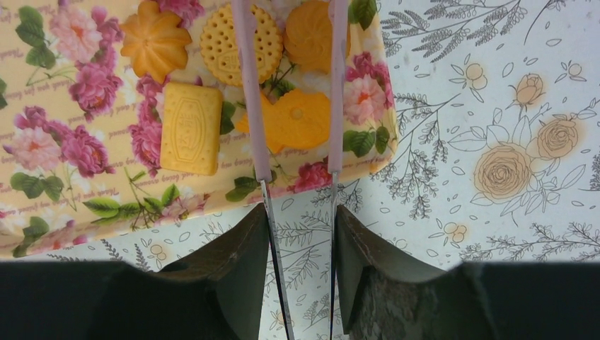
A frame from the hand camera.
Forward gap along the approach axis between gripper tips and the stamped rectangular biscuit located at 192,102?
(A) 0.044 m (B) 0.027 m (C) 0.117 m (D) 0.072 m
D
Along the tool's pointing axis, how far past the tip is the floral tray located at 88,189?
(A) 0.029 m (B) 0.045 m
B
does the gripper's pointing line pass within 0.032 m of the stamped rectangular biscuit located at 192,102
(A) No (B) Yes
A
